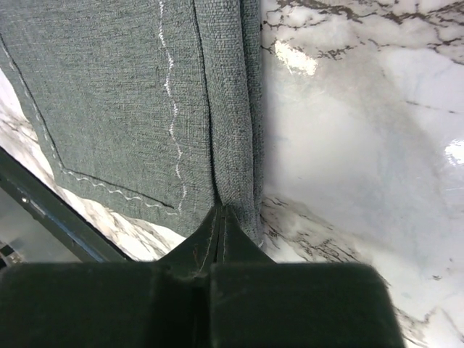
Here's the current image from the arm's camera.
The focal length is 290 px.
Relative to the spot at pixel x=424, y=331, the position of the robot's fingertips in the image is higher.
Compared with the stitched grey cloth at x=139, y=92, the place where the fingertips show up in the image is lower.
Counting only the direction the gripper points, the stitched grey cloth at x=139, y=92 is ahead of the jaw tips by 63 mm.
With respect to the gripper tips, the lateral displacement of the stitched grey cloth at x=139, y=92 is 48 mm left.
